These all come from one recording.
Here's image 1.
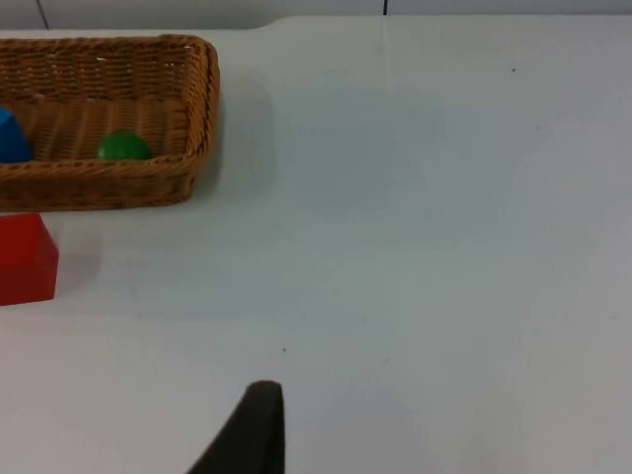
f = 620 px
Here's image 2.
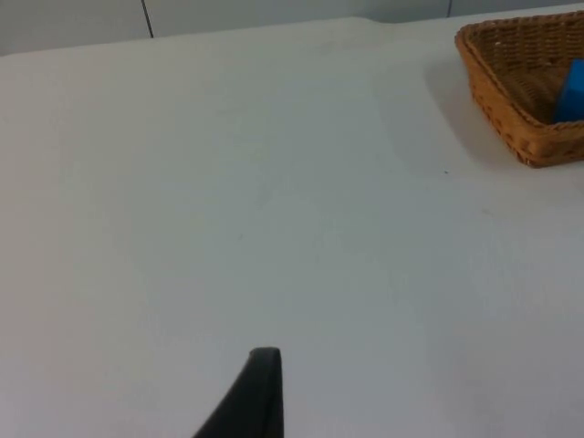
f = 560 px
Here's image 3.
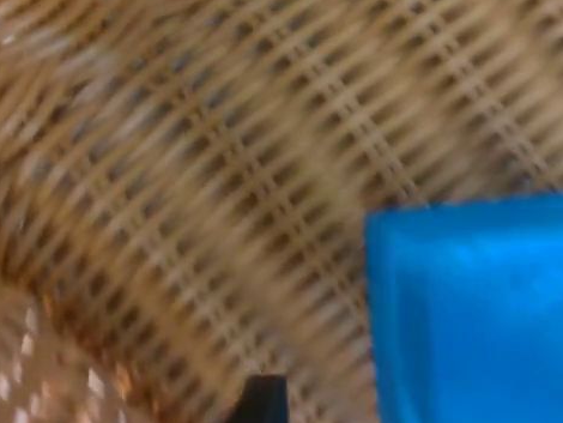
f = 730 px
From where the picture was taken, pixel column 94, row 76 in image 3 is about 16 centimeters away.
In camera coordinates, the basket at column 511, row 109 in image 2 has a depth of 51 centimeters.
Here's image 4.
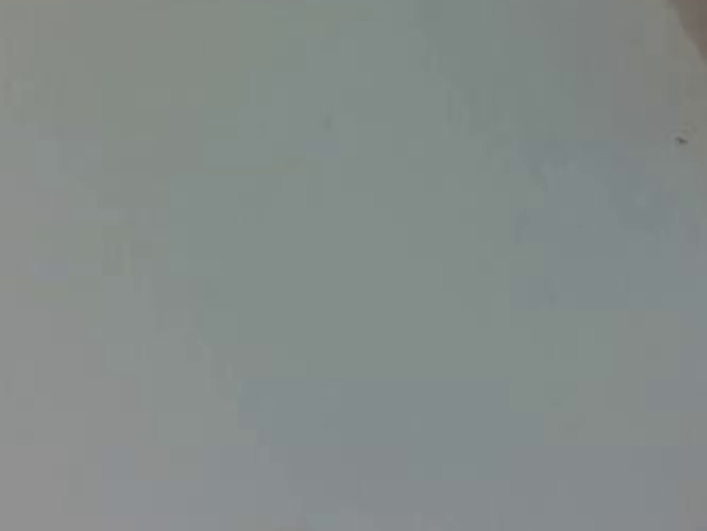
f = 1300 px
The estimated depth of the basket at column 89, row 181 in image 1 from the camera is 49 centimeters.
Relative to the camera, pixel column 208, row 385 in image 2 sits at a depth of 41 centimeters.
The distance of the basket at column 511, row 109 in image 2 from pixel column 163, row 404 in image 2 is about 39 centimeters.
